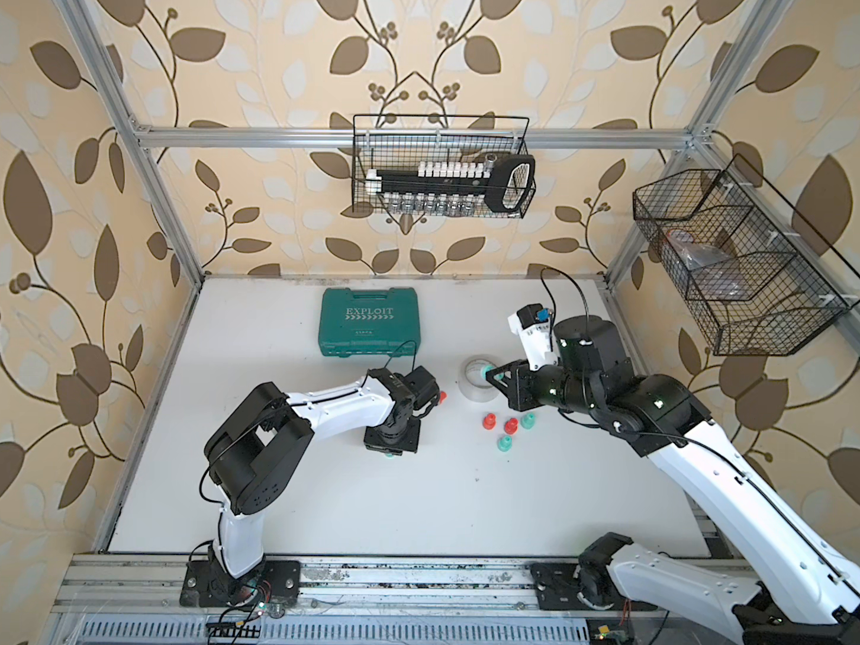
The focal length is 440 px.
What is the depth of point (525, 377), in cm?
61.0
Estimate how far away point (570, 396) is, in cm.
55.7
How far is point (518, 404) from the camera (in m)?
0.604
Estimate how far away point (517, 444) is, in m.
0.924
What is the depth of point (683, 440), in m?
0.443
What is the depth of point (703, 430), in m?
0.453
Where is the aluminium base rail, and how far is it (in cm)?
(547, 597), 74.5 cm
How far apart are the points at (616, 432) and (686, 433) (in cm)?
6.4
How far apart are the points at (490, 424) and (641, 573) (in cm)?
38.6
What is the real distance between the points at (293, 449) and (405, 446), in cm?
36.2
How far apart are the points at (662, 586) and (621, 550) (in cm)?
9.1
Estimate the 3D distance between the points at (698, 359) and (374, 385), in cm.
76.1
